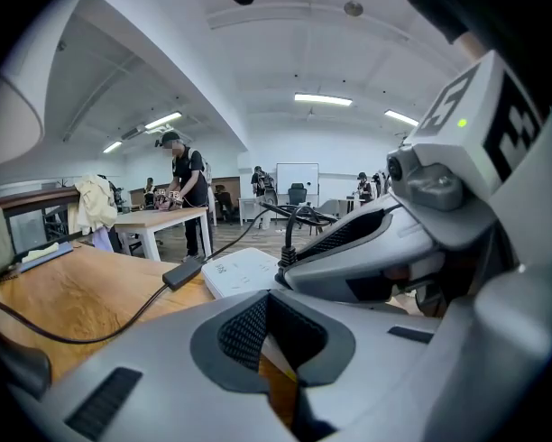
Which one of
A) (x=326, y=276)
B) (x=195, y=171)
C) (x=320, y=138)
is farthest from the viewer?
(x=320, y=138)

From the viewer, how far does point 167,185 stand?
12.419 ft

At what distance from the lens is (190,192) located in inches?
54.25

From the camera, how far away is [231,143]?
11.873ft

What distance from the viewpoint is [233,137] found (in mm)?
2586

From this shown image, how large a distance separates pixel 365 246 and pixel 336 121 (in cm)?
476.9

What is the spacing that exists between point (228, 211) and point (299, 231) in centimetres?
196.7

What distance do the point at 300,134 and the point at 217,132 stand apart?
247.1 cm

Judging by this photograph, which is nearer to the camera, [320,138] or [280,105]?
[280,105]

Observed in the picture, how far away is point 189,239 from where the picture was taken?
1.623 m

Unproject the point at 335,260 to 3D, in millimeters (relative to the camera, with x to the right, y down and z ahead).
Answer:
(35, 23, 75)

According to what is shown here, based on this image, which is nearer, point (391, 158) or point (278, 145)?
point (391, 158)

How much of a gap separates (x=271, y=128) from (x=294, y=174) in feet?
4.905

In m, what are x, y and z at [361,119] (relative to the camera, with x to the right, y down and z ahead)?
(2.463, -2.915, 3.043)

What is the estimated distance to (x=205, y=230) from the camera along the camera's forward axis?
1.339 meters

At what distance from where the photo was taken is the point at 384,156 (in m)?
3.515

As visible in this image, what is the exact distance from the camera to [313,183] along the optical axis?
3785 millimetres

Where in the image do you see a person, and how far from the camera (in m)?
(188, 186), 1.287 m
